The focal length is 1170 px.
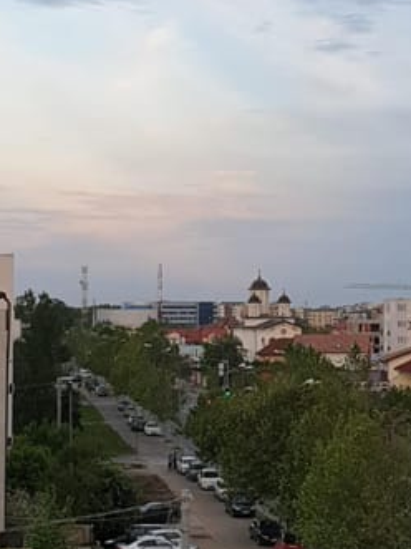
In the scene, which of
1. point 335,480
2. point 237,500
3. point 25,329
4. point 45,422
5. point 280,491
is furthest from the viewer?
point 25,329

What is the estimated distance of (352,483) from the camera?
3181 cm

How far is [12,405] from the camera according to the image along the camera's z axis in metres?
65.2

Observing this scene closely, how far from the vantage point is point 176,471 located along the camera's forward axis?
6582cm

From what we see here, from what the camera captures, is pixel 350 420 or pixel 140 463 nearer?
pixel 350 420

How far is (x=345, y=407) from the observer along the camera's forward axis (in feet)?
139

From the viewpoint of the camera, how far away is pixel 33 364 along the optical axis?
72223mm

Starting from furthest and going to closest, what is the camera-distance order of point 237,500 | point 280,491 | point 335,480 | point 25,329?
1. point 25,329
2. point 237,500
3. point 280,491
4. point 335,480

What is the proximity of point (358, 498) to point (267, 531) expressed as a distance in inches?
535

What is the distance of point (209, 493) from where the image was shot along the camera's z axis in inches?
2313

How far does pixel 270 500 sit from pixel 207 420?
7.75m

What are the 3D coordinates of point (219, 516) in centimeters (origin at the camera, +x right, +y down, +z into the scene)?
(63, 1070, 5163)

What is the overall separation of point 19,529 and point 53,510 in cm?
361

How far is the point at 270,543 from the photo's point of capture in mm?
44189

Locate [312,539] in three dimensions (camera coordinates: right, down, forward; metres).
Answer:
(2.94, 7.29, 32.00)

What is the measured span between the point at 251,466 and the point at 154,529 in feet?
14.2

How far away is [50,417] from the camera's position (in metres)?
71.0

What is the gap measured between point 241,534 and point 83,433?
1147 inches

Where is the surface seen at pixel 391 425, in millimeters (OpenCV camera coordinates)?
(7344, 5951, 45741)

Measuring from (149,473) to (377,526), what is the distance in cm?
3421

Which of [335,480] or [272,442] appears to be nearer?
[335,480]

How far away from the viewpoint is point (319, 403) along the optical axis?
4302 cm

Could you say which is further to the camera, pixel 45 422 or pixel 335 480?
pixel 45 422
